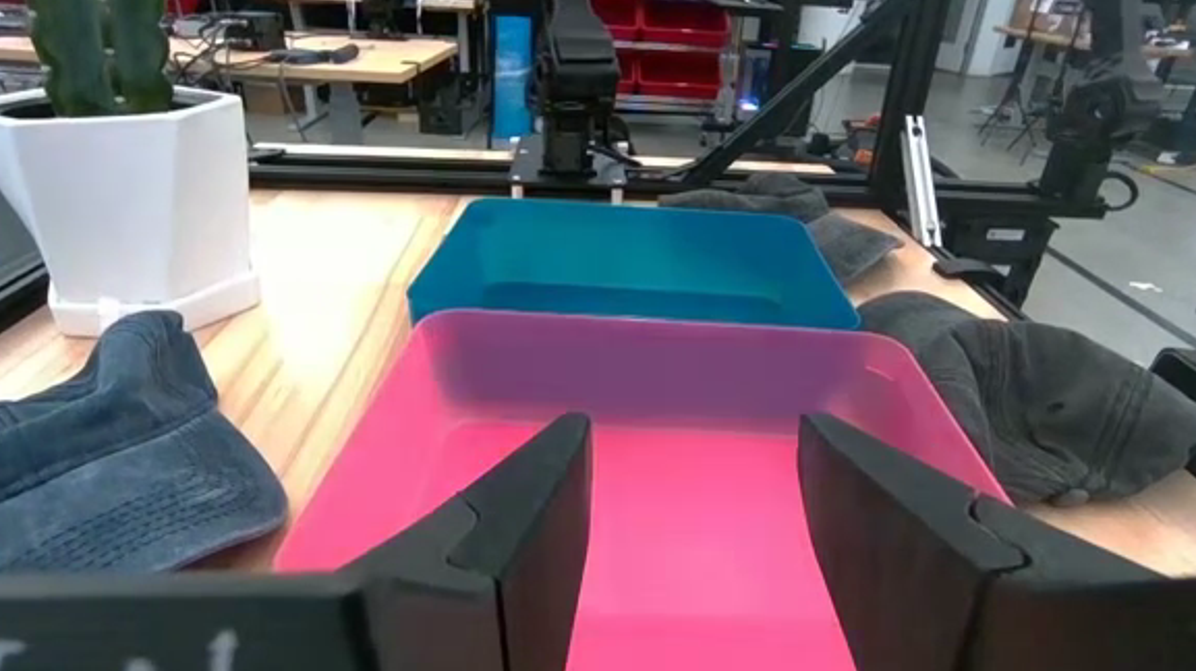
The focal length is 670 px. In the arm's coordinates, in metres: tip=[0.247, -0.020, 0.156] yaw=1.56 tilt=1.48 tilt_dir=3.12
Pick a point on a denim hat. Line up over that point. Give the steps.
Denim hat: at (123, 485)
Where the gripper would land: below the picture
Gap right in the picture ≈ -0.212 m
Gap up in the picture ≈ 0.126 m
Picture right, in the arm's axes = (cos(yaw), sin(yaw)) = (cos(1.56), sin(1.56)) = (0.011, 1.000)
Picture up, in the arm's axes = (-sin(yaw), cos(yaw)) = (-1.000, 0.011)
Move = gap right * picture right + gap up * picture up = -0.212 * (0.011, 1.000) + 0.126 * (-1.000, 0.011) = (-0.128, -0.211) m
Target = tip + move = (0.247, -0.020) + (-0.128, -0.211) = (0.119, -0.231) m
Distance to move = sqrt((-0.128)^2 + (-0.211)^2) = 0.247 m
Lined up before the move (within 0.02 m)? 0.247 >= 0.02, so no
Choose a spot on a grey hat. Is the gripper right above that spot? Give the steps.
Grey hat: at (1080, 427)
Where the gripper would land: below the picture
Gap right in the picture ≈ 0.246 m
Gap up in the picture ≈ 0.223 m
Picture right, in the arm's axes = (cos(yaw), sin(yaw)) = (cos(1.56), sin(1.56)) = (0.011, 1.000)
Picture up, in the arm's axes = (-sin(yaw), cos(yaw)) = (-1.000, 0.011)
Move = gap right * picture right + gap up * picture up = 0.246 * (0.011, 1.000) + 0.223 * (-1.000, 0.011) = (-0.220, 0.248) m
Target = tip + move = (0.247, -0.020) + (-0.220, 0.248) = (0.027, 0.228) m
Distance to move = sqrt((-0.220)^2 + 0.248^2) = 0.332 m
Lined up (within 0.02 m)? 0.332 >= 0.02, so no
